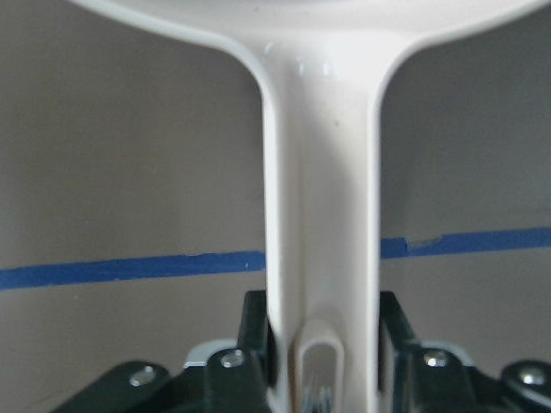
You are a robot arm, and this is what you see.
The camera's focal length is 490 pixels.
The range from the camera to point (514, 19) is 8 inches.
The estimated depth of point (441, 169) from the camera is 8 inches.
The z-distance from the camera to point (498, 98) is 8 inches.
Between point (498, 98) and point (95, 271), the distance is 7 inches.
Point (59, 354) lies at roughly 8 inches from the camera.
Looking at point (315, 42) and point (95, 271), the camera sits closer to point (315, 42).
